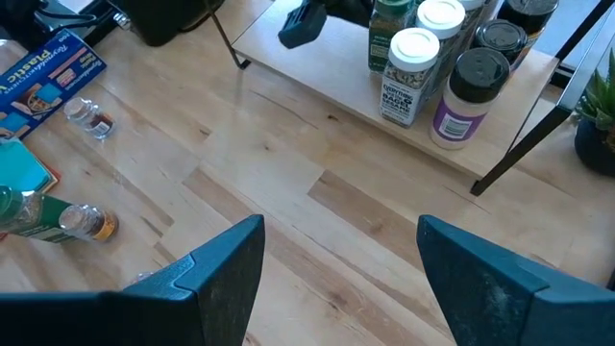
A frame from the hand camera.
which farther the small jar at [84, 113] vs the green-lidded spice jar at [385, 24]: The small jar
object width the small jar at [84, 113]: 4 centimetres
